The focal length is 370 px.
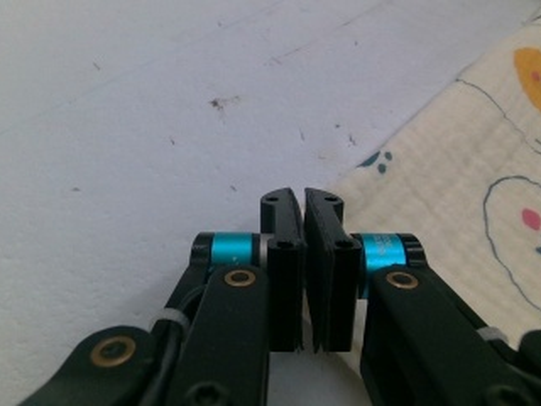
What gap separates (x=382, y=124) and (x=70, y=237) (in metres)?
0.13

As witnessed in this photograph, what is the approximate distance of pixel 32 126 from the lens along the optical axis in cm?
13.9

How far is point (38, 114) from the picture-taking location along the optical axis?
143mm

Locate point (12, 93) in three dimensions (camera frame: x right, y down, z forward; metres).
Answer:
(-0.106, -0.045, 0.147)

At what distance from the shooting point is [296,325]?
8.2 cm

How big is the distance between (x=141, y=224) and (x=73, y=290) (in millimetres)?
28

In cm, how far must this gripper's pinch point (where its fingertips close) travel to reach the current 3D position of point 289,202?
1.7

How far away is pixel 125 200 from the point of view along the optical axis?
0.415 ft

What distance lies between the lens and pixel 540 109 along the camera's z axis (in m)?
0.17

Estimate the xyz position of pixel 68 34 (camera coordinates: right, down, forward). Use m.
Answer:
(-0.096, -0.080, 0.170)

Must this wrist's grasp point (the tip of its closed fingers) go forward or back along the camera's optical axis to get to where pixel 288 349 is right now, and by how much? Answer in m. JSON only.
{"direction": "back", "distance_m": 0.031}

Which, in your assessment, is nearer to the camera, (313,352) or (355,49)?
(313,352)

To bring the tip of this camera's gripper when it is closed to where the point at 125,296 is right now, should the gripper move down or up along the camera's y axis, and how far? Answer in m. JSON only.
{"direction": "down", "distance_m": 0.021}

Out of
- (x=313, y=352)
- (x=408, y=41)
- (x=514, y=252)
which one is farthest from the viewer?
(x=408, y=41)

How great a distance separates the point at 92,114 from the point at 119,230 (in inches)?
2.21

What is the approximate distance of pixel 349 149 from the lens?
15.0 cm

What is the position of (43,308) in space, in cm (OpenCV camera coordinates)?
(-6.6, 3.1, 10.4)

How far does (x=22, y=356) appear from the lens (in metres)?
0.10

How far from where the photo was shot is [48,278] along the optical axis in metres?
0.11

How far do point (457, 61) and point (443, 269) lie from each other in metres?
0.12

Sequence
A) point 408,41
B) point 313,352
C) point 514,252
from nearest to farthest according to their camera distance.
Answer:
point 313,352, point 514,252, point 408,41

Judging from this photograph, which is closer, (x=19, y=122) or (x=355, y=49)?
(x=19, y=122)

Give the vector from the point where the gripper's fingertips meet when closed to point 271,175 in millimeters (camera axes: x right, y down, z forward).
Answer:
(-7, -18, 25)

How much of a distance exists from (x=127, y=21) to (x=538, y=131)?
0.20 m

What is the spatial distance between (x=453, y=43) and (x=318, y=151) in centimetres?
11.5

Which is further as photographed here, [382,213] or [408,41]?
[408,41]

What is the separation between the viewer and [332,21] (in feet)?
0.65
